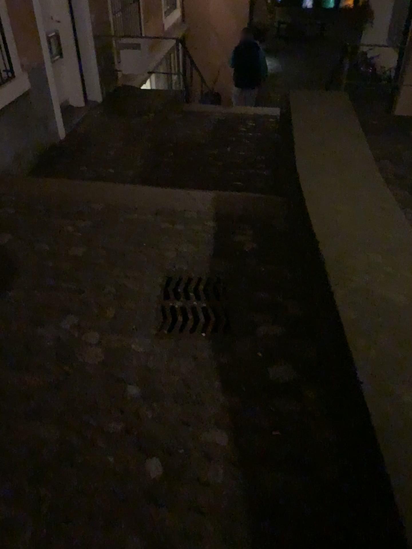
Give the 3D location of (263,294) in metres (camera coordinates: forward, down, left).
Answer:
(2.43, 0.13, -0.31)

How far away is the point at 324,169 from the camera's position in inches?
108

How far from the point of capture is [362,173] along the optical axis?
2691 mm

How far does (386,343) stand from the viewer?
5.39 ft

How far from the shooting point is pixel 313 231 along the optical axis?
2.32 meters

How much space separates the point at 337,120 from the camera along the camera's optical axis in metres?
3.35

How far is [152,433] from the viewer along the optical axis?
1.74 m

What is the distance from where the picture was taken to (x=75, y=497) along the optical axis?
5.09ft

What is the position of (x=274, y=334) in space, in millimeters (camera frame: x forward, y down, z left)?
(2174, 314, -331)

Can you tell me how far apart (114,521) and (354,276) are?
4.32ft

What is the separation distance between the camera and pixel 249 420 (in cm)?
178

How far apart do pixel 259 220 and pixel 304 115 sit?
3.57 feet

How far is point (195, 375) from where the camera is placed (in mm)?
1981

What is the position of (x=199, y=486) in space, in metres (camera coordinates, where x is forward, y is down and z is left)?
(1.55, 0.74, 0.02)
